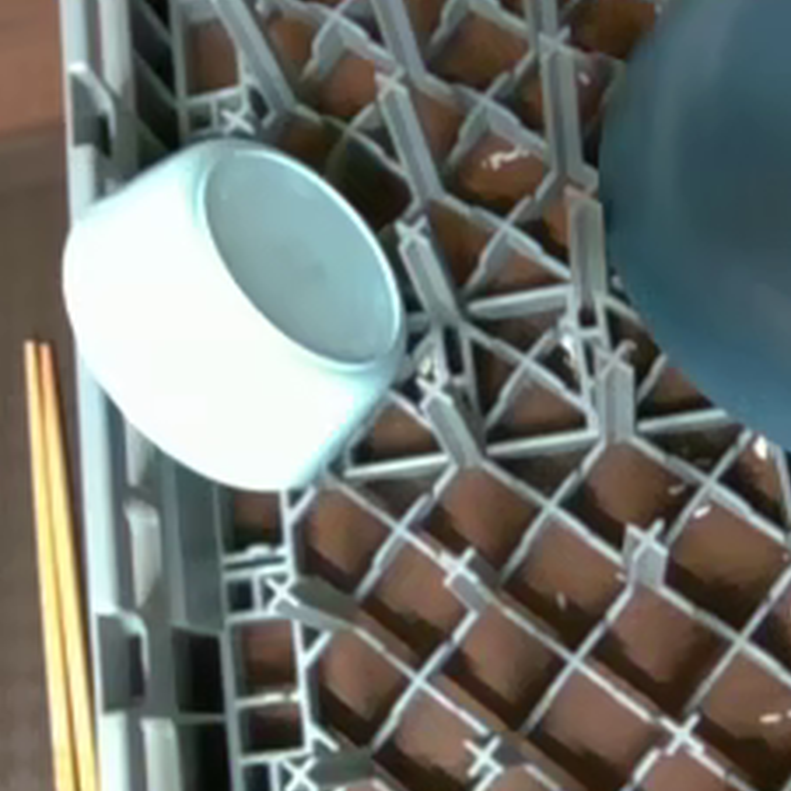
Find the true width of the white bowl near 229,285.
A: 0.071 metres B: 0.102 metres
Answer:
B
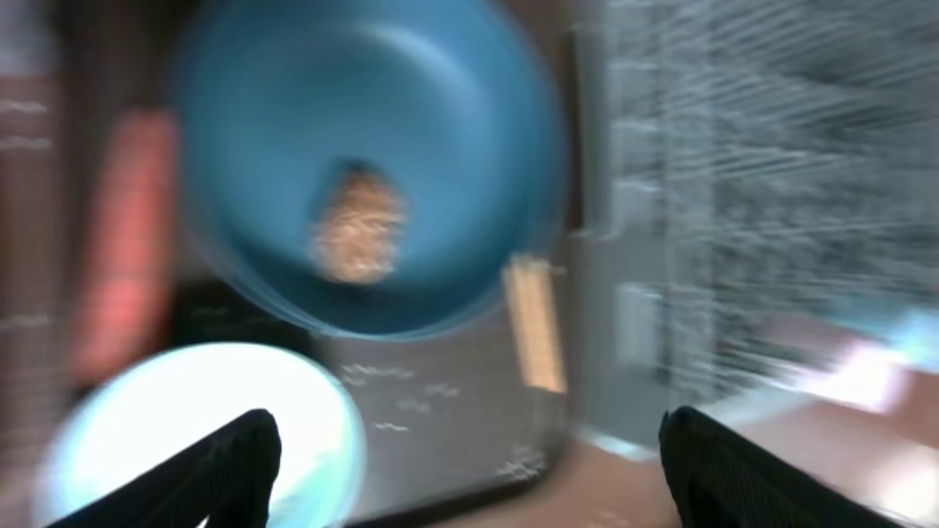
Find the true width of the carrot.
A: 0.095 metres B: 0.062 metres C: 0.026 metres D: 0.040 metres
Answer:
D
